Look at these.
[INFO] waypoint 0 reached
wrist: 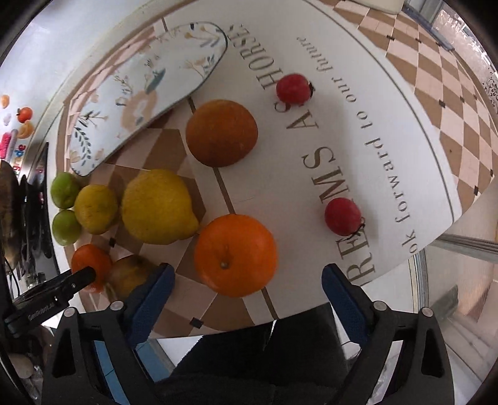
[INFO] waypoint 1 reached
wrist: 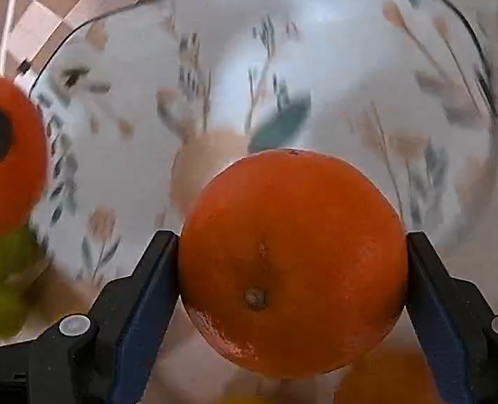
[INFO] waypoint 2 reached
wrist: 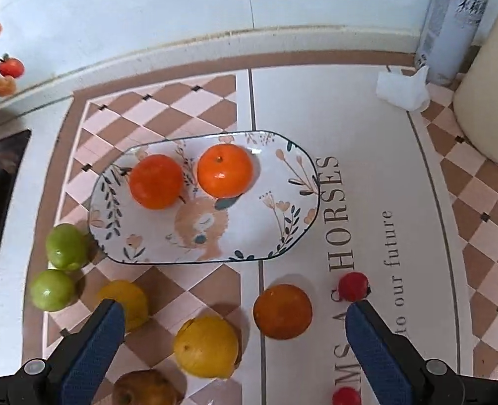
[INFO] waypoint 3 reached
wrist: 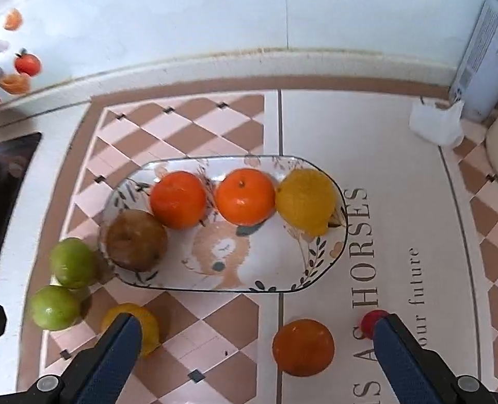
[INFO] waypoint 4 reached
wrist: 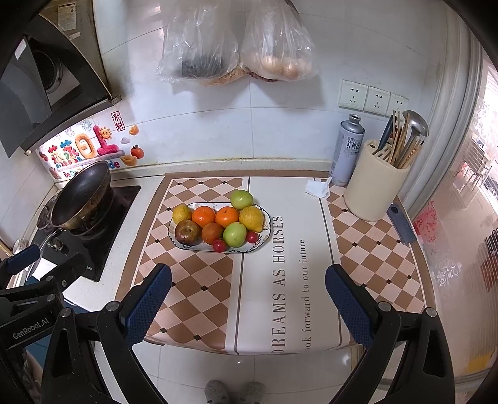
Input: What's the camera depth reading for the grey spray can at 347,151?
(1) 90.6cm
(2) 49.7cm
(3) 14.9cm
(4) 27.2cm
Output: 2
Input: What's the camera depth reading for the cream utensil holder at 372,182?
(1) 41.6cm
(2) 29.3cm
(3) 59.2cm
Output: 1
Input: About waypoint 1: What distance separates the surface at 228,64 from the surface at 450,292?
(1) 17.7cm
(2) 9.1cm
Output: 1
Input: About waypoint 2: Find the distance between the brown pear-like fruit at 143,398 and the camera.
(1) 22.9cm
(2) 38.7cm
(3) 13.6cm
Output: 1
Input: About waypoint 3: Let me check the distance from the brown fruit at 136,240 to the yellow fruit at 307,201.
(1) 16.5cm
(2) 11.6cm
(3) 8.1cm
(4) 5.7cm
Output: 1
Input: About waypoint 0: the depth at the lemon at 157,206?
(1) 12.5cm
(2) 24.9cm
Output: 1
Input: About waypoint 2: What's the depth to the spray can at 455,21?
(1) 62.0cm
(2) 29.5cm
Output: 2
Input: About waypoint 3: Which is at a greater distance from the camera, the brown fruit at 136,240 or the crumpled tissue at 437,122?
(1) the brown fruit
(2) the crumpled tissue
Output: 2
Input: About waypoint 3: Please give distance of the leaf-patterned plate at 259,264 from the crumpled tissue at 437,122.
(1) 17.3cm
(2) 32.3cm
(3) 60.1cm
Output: 2
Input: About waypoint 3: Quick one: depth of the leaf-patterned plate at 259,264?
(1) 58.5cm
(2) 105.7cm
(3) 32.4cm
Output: 3
